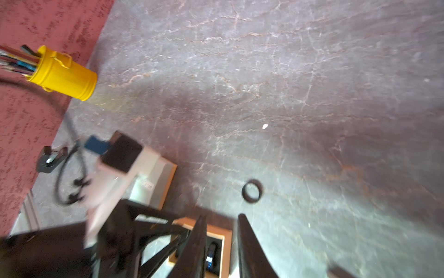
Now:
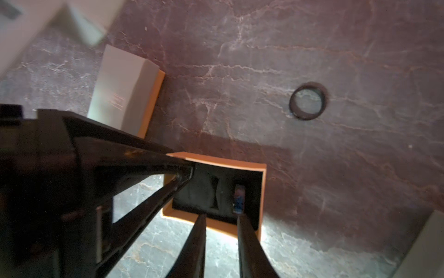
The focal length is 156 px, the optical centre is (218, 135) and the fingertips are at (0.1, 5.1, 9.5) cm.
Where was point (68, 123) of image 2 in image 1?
[125, 209]
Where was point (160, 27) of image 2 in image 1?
[176, 137]
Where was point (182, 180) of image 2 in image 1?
[181, 239]
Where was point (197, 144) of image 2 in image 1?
[193, 212]
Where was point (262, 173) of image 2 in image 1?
[222, 240]
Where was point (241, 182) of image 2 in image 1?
[215, 242]
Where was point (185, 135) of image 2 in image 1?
[186, 206]
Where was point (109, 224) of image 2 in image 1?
[140, 265]
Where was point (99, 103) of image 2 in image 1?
[139, 186]
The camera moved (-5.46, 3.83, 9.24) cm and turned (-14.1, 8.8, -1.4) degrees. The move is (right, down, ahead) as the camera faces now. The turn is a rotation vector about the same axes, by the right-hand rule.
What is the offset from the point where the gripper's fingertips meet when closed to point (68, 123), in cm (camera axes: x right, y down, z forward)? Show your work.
In image 1: (125, 209)
Lens distortion: small, but non-square pixels can throw off triangulation
Estimated depth ≈ 9.0 cm
Right of the camera = (x − centre x) × depth / focal length = (68 − 218) × 9.0 / 156 = -8.7 cm
Down from the camera = (y − centre y) × depth / focal length = (123 − 135) × 9.0 / 156 = -0.7 cm
From the fingertips = (right, down, depth) − fingertips = (-8.7, -0.7, 9.0) − (0.1, 5.1, 9.5) = (-8.8, -5.8, -0.5) cm
Would closing now pinch that exact spot? no
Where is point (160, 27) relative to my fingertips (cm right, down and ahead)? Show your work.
In image 1: (176, 137)
Lens distortion: small, but non-square pixels can throw off triangulation
Estimated depth ≈ 15.8 cm
Right of the camera ≈ -5.9 cm
Down from the camera ≈ -10.3 cm
From the fingertips = (right, down, depth) − fingertips = (-5.9, -10.3, 15.8) − (0.1, 5.1, 9.5) = (-6.0, -15.4, 6.3) cm
Would closing now pinch that exact spot? no
